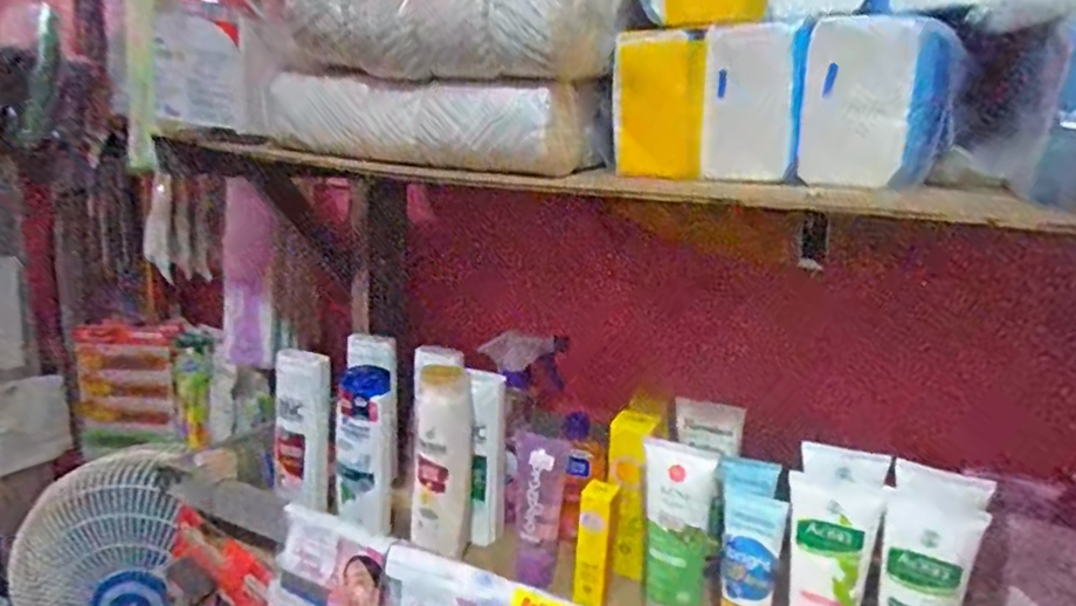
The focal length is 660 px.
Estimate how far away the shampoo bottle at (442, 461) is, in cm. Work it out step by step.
Endpoints: (447, 365), (440, 555)
True span ~ 17.2 cm
Span in the image = sqrt((447 - 440)**2 + (555 - 365)**2) = 190 px
Depth = focal length * true span / span in the image = 660 * 17.2 / 190 = 59.7 cm
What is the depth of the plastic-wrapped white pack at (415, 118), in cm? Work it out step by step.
Endpoints: (263, 120), (608, 132)
True span ~ 28.1 cm
Span in the image = sqrt((608 - 263)**2 + (132 - 120)**2) = 345 px
Depth = focal length * true span / span in the image = 660 * 28.1 / 345 = 53.8 cm
